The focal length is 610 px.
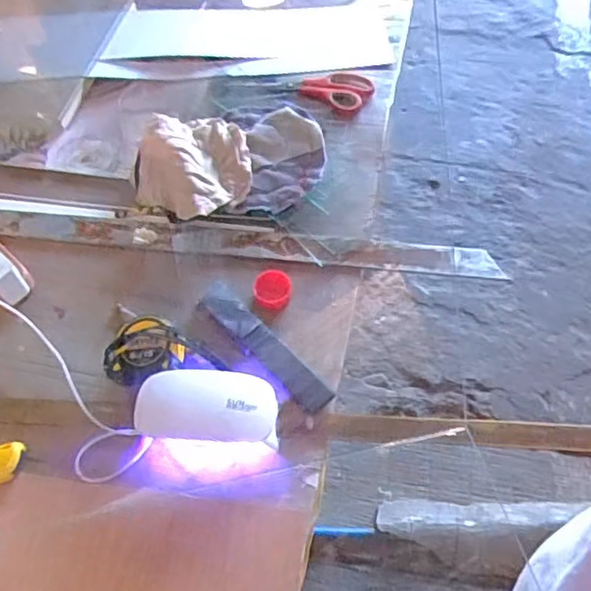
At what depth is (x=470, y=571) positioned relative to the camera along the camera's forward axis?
1.199m

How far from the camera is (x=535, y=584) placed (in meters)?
0.466

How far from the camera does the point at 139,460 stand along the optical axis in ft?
1.901

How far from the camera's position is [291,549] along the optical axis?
524mm

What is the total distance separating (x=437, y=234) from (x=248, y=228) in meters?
1.080

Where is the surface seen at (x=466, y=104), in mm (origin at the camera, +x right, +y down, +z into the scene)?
(550, -615, 1975)

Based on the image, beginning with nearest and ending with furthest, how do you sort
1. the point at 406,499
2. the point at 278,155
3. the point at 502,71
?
the point at 278,155 → the point at 406,499 → the point at 502,71

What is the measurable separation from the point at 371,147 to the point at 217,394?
410 mm

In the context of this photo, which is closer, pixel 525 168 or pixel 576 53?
pixel 525 168

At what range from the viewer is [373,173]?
0.777m

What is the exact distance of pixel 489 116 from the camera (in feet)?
6.333

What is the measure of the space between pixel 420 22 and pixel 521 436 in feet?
6.553

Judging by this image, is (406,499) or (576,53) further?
(576,53)

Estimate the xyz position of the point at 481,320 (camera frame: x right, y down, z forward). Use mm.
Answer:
(468, 62, 1543)

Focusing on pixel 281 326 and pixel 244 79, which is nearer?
pixel 281 326

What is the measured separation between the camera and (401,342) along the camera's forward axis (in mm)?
1522

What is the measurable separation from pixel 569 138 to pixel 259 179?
4.782ft

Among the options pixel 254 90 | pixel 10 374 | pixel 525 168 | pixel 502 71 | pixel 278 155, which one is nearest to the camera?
pixel 10 374

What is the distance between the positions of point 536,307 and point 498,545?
2.006 ft

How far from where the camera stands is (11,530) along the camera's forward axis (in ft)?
1.773

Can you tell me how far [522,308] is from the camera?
1551 mm

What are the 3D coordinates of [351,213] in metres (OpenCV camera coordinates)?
(0.068, -0.098, 0.736)

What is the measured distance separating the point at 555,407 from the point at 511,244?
46.6 cm
